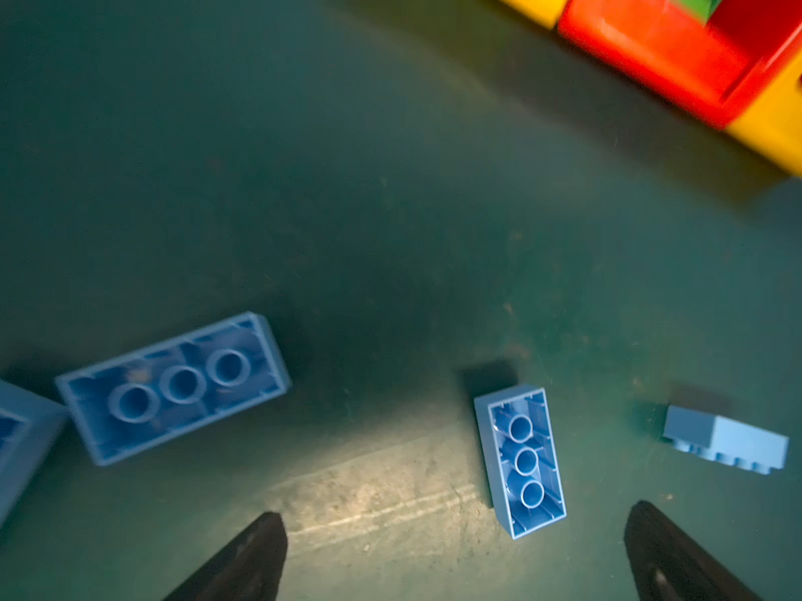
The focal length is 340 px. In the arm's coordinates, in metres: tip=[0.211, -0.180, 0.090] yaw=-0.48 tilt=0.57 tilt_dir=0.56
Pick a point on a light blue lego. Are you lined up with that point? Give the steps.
Light blue lego: at (719, 439)
Spot straight below the gripper: (395, 437)
Offset right in the image: about 0.184 m
Offset up in the image: about -0.009 m
Image right, in the arm's axes = (cos(yaw), sin(yaw)) = (cos(-0.48), sin(-0.48)) = (0.887, -0.462)
Image up, in the arm's axes = (-sin(yaw), cos(yaw)) = (0.462, 0.887)
Move = offset right * image right + offset up * image up = 0.184 * (0.887, -0.462) + (-0.009) * (0.462, 0.887) = (0.159, -0.093) m
Goal = tip + move = (0.211, -0.180) + (0.159, -0.093) = (0.370, -0.273) m
Distance to move = sqrt(0.159^2 + (-0.093)^2) = 0.184 m
Lined up (within 0.02 m)? 0.184 >= 0.02, so no
